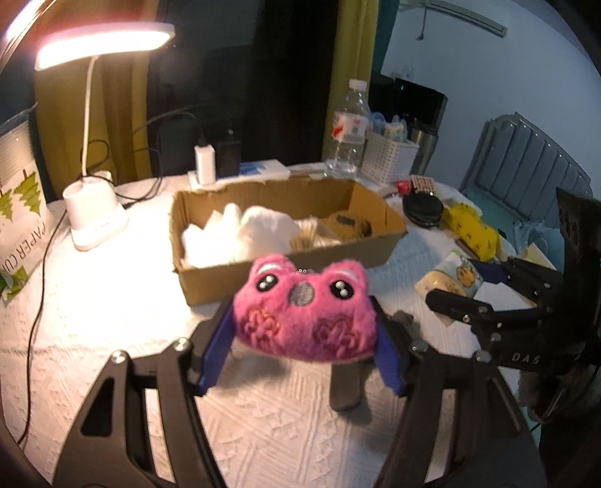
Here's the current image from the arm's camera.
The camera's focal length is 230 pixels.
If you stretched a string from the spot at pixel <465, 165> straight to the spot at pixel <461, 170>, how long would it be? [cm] approx. 6.4 cm
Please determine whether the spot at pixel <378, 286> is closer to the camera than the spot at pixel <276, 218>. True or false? false
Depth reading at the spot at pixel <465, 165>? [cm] approx. 162.5 cm
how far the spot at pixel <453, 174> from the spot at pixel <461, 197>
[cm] approx. 174.8 cm
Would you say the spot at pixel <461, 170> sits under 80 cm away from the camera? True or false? false
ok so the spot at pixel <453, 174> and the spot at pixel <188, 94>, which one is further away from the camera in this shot the spot at pixel <453, 174>
